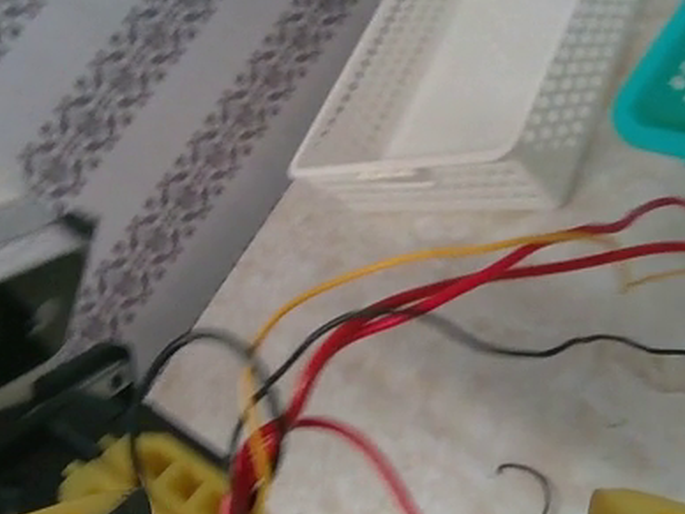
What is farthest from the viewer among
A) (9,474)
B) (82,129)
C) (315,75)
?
(315,75)

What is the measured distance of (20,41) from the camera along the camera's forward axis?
2.249 feet

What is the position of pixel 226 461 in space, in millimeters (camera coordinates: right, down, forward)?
(-34, 61, 208)

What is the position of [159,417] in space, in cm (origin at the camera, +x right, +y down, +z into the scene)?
(-5.5, 4.9, 21.2)

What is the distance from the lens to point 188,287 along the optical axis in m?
0.83

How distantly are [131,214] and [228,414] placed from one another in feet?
0.88

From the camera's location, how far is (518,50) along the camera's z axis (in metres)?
0.64

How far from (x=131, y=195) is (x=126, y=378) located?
0.56 metres

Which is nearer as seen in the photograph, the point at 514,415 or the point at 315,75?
the point at 514,415

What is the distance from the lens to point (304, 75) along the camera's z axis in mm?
860

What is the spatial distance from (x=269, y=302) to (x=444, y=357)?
0.805ft

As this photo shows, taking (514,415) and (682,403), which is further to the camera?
(514,415)

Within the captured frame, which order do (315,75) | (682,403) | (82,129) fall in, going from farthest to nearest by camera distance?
(315,75) → (82,129) → (682,403)

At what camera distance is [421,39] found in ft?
2.40

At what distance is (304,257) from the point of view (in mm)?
699

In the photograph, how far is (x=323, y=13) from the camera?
2.816ft

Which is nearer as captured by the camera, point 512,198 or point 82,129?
point 512,198

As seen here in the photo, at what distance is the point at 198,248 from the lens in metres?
0.83

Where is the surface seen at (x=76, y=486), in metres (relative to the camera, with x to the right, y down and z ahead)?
(-0.070, 0.060, 0.183)

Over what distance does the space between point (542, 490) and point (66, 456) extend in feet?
0.94

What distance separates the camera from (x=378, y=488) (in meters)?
0.47

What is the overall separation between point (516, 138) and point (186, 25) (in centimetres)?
46.6

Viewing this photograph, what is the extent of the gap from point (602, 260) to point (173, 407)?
45.4 centimetres
